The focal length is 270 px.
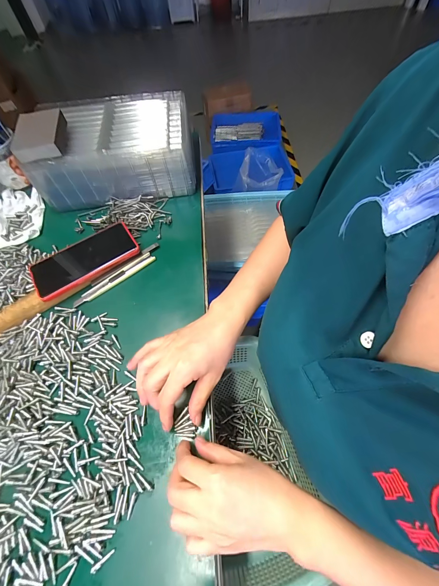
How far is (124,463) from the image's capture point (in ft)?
0.989

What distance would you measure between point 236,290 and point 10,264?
36.9 centimetres

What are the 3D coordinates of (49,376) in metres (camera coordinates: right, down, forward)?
(-0.226, 0.110, 0.357)

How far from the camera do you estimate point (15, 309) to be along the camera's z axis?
0.395 metres

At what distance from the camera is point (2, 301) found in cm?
40.5

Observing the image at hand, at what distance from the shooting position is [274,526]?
0.748 ft

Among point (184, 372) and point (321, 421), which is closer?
point (321, 421)

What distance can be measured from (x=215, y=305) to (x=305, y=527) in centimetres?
22.5

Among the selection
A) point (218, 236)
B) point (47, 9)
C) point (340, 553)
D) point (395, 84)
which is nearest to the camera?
point (395, 84)

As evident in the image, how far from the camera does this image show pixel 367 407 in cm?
18.1

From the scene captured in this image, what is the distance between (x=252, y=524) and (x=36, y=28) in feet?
8.905

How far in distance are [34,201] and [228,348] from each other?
0.487 metres

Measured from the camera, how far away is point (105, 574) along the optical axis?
0.259m

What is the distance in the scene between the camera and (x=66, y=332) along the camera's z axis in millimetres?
385

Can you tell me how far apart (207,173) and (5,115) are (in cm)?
126.7

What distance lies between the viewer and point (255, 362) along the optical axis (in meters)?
0.455

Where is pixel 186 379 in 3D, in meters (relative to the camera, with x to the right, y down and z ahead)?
(-0.035, 0.093, 0.287)

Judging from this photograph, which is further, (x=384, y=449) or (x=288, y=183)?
(x=288, y=183)

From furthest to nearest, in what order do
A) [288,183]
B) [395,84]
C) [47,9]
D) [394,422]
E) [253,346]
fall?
[47,9]
[288,183]
[253,346]
[395,84]
[394,422]

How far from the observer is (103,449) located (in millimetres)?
310

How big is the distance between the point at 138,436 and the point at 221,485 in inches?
4.96

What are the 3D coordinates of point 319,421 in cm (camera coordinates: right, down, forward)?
(7.6, 9.7, 20.3)

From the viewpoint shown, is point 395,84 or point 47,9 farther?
point 47,9
